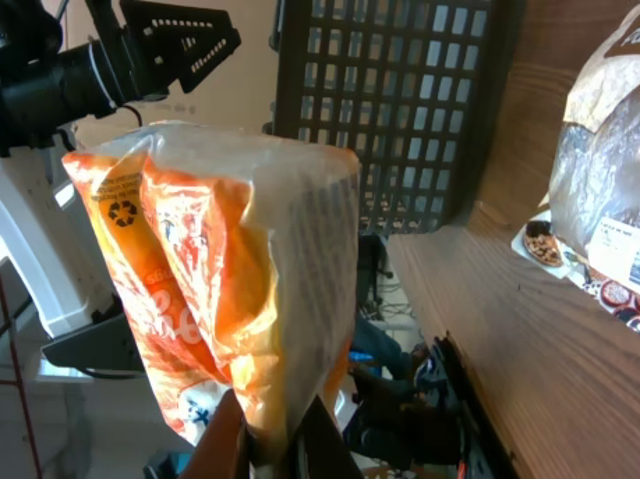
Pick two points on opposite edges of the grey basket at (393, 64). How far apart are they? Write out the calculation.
True span ≈ 26.9 cm
Edges: (275, 117), (494, 117)
Apparent span = 494 - 275 = 219 px
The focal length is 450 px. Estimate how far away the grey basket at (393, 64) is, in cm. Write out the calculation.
Distance from the camera = focal length * true span / apparent span = 450 * 26.9 / 219 = 55.3 cm
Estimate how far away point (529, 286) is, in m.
0.453
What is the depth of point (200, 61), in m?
0.368
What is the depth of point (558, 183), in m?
0.341
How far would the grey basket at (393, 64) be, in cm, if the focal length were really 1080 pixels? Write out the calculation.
Distance from the camera = focal length * true span / apparent span = 1080 * 26.9 / 219 = 132.7 cm
